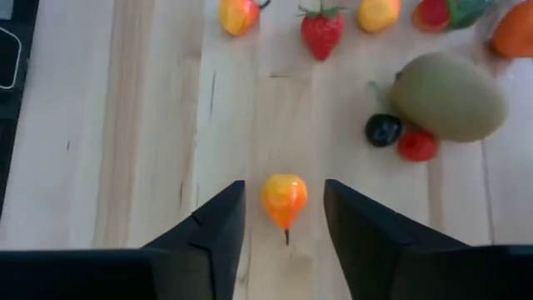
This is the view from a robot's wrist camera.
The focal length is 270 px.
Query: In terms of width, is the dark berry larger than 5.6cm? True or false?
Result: false
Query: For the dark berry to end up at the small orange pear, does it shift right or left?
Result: left
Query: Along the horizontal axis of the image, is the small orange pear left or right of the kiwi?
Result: left
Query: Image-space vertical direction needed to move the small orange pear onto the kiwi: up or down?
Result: up
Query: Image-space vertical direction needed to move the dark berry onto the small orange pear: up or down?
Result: down
